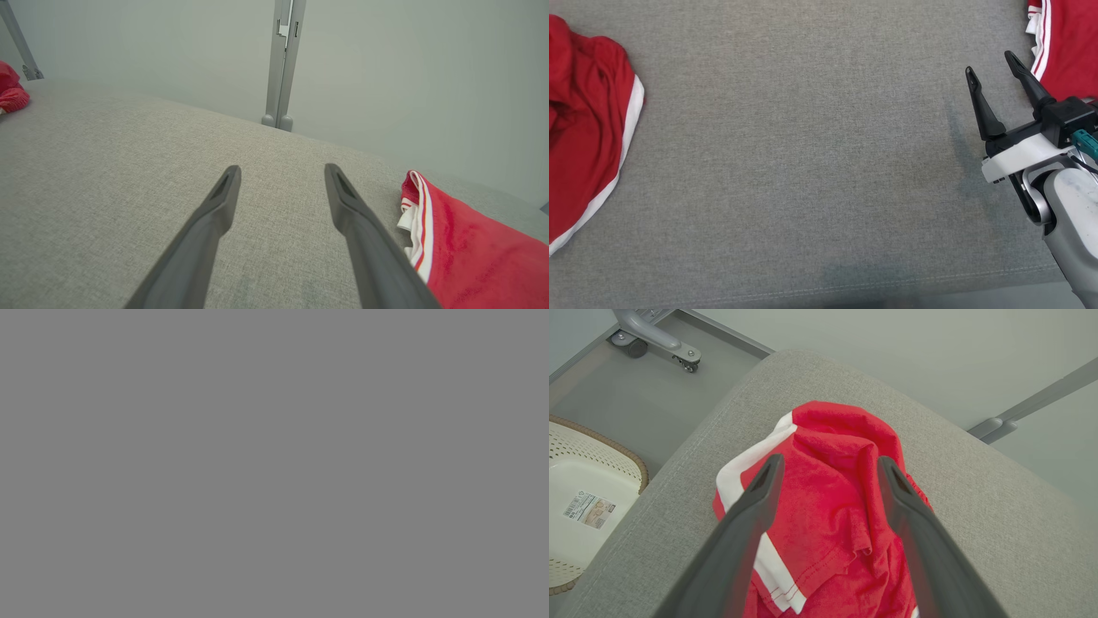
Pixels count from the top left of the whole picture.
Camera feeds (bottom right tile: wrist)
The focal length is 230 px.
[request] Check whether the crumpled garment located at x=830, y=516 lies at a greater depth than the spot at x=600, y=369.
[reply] nope
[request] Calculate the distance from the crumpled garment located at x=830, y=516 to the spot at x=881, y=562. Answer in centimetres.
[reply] approx. 6 centimetres
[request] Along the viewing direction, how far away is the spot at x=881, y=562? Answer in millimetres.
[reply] approx. 180 millimetres
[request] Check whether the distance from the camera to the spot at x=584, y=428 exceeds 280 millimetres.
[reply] yep
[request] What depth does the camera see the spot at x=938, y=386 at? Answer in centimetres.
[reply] approx. 58 centimetres
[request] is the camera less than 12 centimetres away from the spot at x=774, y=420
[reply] nope
